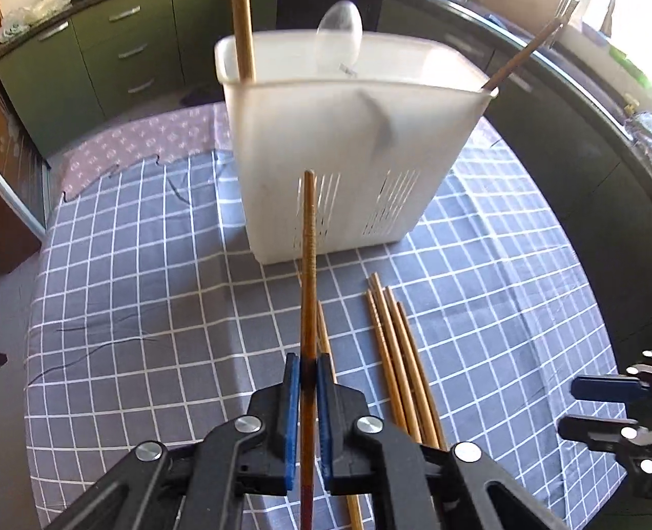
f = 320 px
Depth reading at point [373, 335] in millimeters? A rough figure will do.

230 mm

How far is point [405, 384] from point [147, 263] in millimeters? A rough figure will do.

226 mm

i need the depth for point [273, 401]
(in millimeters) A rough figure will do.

90 mm

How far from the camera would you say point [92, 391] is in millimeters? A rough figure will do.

176 mm

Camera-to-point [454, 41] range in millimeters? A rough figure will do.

648 mm

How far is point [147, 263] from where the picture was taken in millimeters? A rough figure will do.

234 mm

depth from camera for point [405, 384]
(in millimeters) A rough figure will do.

210 mm

